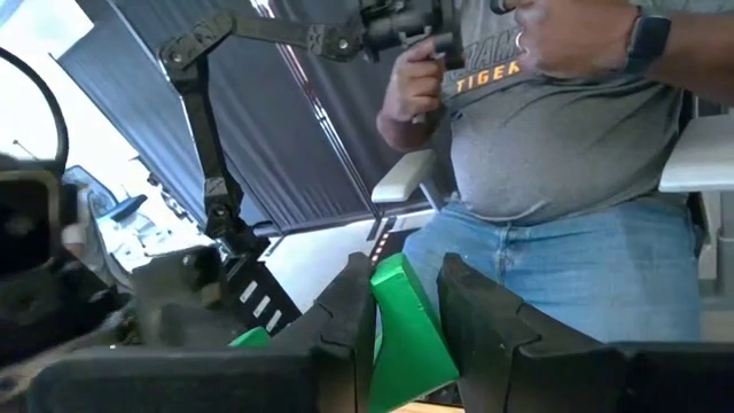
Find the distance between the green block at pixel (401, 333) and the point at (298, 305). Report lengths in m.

around 2.04m

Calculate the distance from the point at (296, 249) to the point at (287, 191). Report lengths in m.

around 0.42m

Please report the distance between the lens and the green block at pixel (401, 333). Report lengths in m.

around 0.08m

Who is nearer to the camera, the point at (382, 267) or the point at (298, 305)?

the point at (382, 267)

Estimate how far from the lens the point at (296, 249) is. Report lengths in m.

around 2.58m

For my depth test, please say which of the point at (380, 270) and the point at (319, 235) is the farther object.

the point at (319, 235)

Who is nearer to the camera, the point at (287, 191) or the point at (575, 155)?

the point at (575, 155)

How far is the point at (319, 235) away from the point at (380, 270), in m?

around 2.54m

